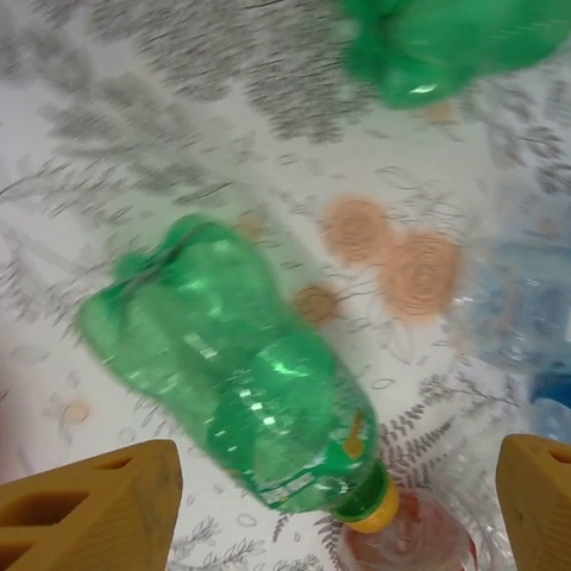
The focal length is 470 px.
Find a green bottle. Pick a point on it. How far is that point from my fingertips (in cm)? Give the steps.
Where the fingertips would meet: at (338, 460), depth ≈ 9.3 cm
Green bottle: at (239, 382), depth ≈ 14.8 cm
Forward = object depth - fingertip depth = 14.8 - 9.3 = 5.5 cm
Right of the fingertips ≈ -3.0 cm
Down from the fingertips ≈ -0.4 cm
Distance = sqrt(forward^2 + right^2 + down^2) = sqrt(5.5^2 + (-3.0)^2 + (-0.4)^2) = 6.3 cm
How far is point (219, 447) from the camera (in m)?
0.156
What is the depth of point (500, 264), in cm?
20.7
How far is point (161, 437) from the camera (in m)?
0.202
